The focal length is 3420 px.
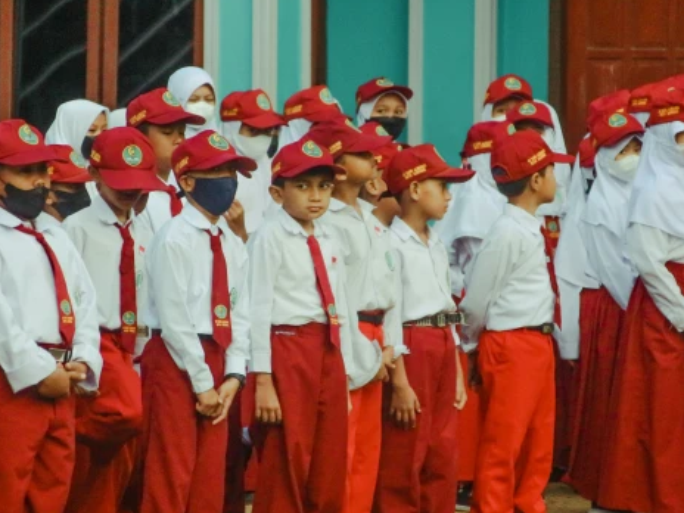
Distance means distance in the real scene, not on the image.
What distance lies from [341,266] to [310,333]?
1.39 feet

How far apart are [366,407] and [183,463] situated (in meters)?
1.42

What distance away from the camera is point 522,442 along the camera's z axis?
44.4ft

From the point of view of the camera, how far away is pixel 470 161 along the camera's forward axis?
17.8m

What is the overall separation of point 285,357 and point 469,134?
14.3ft

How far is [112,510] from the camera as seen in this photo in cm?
1261

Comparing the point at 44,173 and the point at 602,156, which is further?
the point at 602,156

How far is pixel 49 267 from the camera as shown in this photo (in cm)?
1074

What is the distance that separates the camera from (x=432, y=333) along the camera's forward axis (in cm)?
1314

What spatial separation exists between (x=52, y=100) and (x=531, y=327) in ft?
24.8

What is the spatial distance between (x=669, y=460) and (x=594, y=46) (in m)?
8.14

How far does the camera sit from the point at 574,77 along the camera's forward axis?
22.5 m

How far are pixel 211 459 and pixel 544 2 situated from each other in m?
11.3

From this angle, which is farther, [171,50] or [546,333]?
[171,50]

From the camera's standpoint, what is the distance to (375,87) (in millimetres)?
18429

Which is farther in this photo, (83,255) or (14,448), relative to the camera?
(83,255)

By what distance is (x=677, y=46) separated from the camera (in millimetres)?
22272

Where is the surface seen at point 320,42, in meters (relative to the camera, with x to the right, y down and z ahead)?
(-0.14, -1.40, 22.36)

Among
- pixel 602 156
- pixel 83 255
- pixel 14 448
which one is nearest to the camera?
pixel 14 448

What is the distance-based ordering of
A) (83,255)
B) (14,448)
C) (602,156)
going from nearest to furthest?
(14,448), (83,255), (602,156)

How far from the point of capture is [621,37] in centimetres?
2246

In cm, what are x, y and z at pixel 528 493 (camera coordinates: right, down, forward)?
(74, 94, 1361)

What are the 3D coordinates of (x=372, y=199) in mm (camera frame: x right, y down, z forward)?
(122, -229, 13758)
